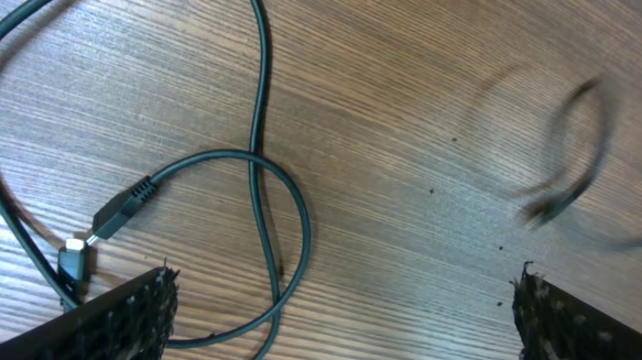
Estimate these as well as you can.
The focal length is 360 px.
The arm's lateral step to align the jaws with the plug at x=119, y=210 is 13.6 cm to the left.
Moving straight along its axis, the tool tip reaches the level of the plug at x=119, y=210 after 10.4 cm.
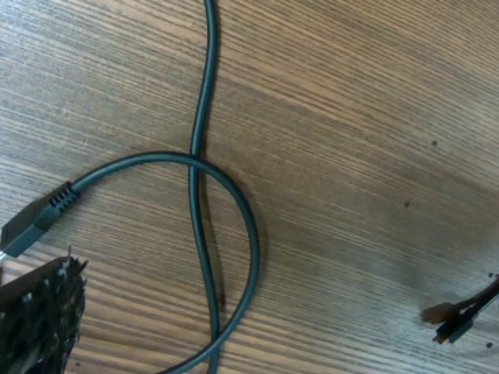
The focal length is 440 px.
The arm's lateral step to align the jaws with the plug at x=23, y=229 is 13.5 cm to the left.
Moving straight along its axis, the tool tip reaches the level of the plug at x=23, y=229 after 10.1 cm.
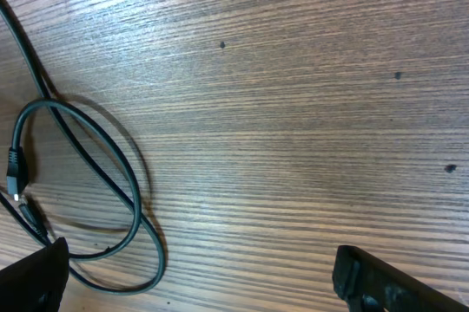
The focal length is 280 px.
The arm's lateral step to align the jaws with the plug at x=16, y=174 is 16.0 cm to the left.
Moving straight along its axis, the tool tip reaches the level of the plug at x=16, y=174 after 13.3 cm.
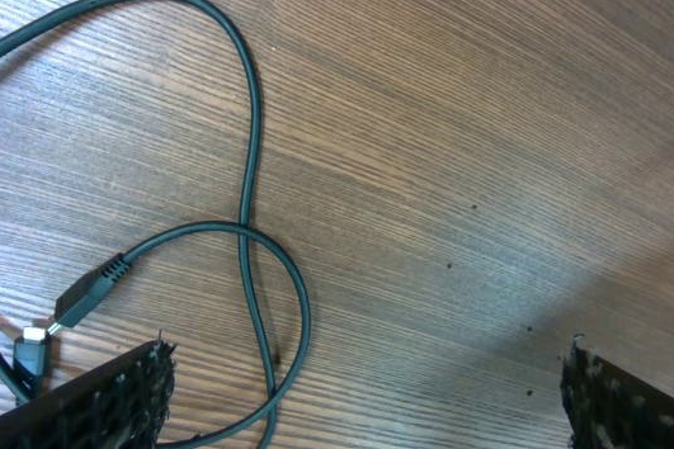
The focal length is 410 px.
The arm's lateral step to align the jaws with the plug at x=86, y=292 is 14.5 cm to the left.
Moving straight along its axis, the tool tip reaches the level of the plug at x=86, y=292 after 9.9 cm.
